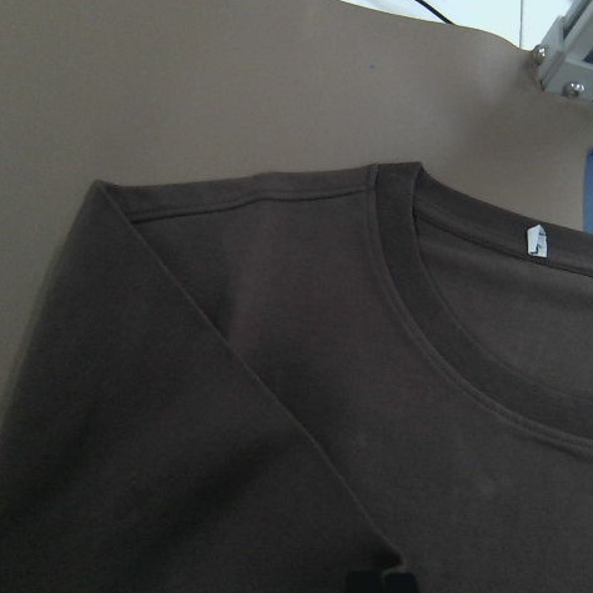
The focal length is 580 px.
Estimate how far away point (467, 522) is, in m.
0.214
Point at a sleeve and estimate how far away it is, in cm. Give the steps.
Pixel: (147, 468)
Endpoints: (14, 386), (365, 512)
Apparent span = sqrt((365 - 14)^2 + (512 - 386)^2) = 373 px
Actual span: about 13.0 cm
Distance from the camera = focal length * actual span / apparent span = 580 * 13.0 / 373 = 20.2 cm
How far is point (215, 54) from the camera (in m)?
0.280
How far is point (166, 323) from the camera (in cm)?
22.3
